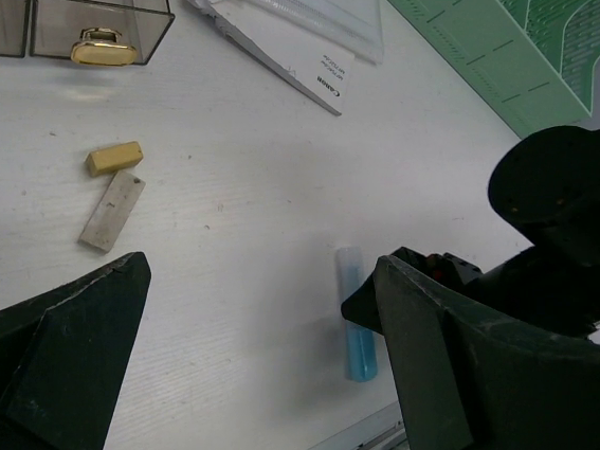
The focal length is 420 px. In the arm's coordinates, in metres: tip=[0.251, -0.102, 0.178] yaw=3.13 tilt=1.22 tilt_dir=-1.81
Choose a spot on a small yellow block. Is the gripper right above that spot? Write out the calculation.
Small yellow block: at (119, 157)
Spot straight below the gripper: (137, 294)
Error right in the picture ≈ -0.027 m
Error up in the picture ≈ 0.086 m
Picture right, in the arm's axes = (cos(yaw), sin(yaw)) = (cos(3.13), sin(3.13)) = (-1.000, 0.012)
Picture up, in the arm's axes = (-sin(yaw), cos(yaw)) = (-0.012, -1.000)
Move = error right × picture right + error up × picture up = -0.027 × (-1.000, 0.012) + 0.086 × (-0.012, -1.000) = (0.026, -0.086) m
Target = tip + move = (0.251, -0.102) + (0.026, -0.086) = (0.277, -0.188) m
Length of the move = √(0.026² + (-0.086)²) = 0.090 m
Lined up (within 0.02 m)? 0.090 ≥ 0.02, so no
